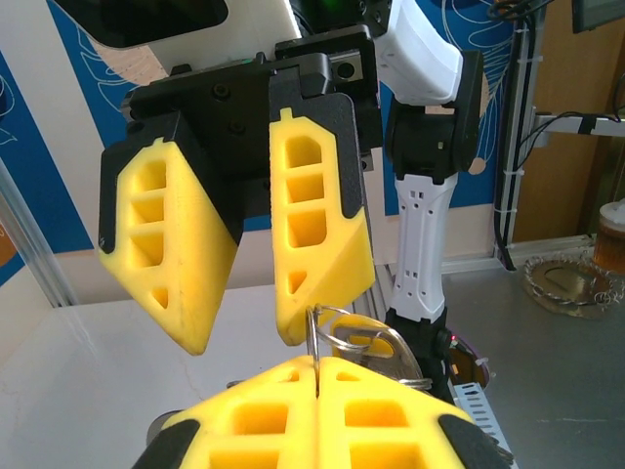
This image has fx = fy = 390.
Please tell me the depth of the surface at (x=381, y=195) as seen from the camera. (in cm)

79.9 cm

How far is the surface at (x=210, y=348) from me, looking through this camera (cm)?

72.2 cm

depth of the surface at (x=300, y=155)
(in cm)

11.5 cm

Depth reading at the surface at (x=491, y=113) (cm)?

71.7 cm

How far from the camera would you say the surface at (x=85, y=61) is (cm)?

67.2 cm

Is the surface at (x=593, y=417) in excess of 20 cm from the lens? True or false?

true

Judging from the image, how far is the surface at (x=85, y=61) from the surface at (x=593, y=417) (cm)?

97.2 cm

